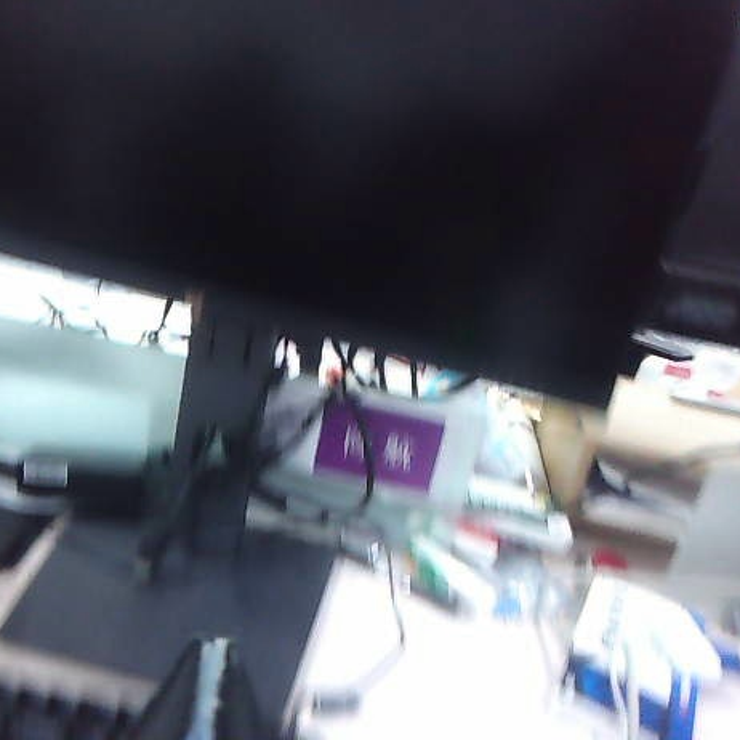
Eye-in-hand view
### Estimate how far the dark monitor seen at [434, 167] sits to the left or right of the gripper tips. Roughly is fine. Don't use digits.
right by nine centimetres

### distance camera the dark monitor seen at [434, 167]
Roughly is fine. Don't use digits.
forty-two centimetres

